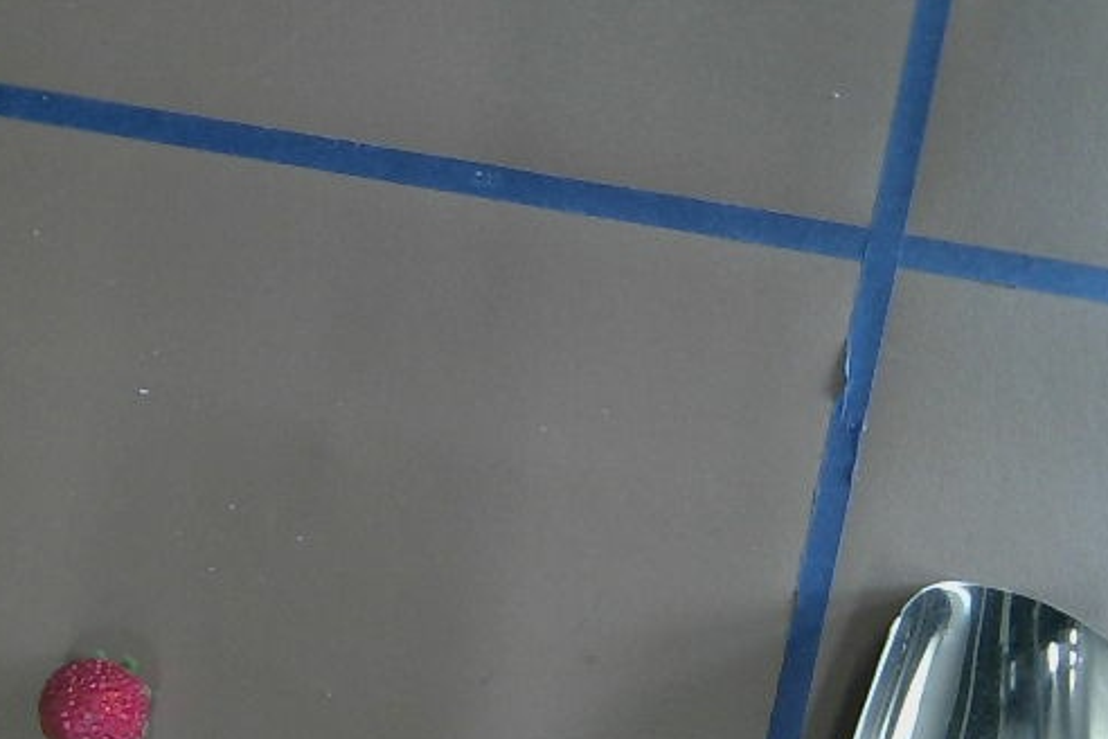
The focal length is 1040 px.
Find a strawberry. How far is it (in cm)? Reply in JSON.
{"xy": [93, 699], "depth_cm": 30.5}
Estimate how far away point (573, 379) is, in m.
0.317
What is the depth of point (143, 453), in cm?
32.5
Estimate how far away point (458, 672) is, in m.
0.323
